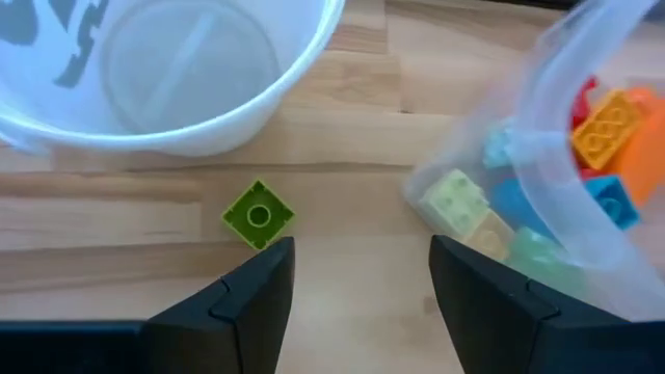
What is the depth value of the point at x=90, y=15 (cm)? 20.3 cm
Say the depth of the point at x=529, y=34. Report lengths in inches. 10.9 in
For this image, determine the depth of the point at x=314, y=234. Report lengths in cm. 22.4 cm
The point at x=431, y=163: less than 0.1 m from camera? Nope
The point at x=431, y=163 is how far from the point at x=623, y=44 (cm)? 22.3 cm
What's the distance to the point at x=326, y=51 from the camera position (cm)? 23.8 cm
